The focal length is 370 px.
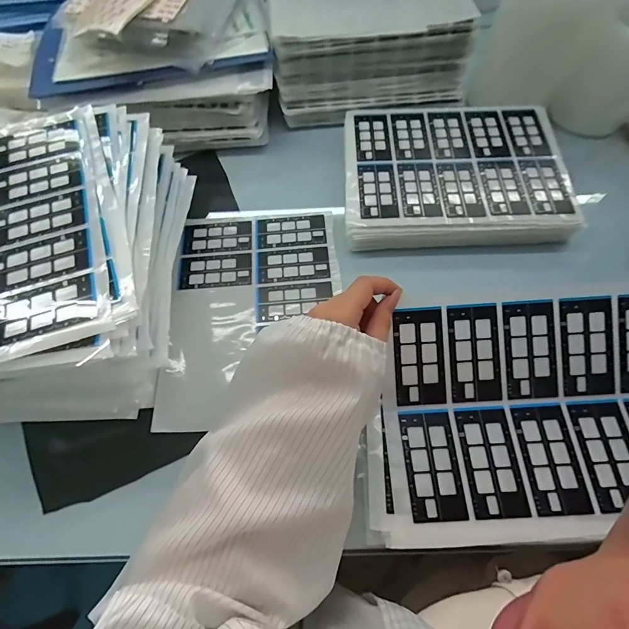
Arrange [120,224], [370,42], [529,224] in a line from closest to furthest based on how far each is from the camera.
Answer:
[120,224] < [529,224] < [370,42]

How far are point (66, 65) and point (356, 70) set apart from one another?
391 mm

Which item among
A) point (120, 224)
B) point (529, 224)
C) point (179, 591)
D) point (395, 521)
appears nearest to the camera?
point (179, 591)

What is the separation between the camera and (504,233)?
429 millimetres

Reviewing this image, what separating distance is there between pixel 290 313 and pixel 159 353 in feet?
0.478

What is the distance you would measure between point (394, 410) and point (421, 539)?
0.103 metres

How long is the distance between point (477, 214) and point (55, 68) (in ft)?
1.880

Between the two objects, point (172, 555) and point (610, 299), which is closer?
point (172, 555)

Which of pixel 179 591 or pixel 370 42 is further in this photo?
pixel 370 42

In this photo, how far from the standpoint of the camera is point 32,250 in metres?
0.322

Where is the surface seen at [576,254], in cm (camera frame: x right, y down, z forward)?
(31.3, -7.2, 43.7)

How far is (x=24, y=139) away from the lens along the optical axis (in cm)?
38.1

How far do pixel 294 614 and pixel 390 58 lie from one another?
0.645 meters

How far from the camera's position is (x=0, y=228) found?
333 millimetres

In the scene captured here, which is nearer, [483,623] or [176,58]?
[483,623]

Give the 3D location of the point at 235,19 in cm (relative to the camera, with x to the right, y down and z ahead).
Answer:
(-11.0, -41.2, 51.0)

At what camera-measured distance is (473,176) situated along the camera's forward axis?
1.488 feet

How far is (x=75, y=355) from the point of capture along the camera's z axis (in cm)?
28.5

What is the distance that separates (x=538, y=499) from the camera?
304mm

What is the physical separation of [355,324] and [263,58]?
1.353 feet

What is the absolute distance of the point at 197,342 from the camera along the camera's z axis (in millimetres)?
437

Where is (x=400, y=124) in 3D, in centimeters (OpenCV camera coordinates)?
(11.8, -26.1, 50.3)

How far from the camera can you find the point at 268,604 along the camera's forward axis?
273 millimetres
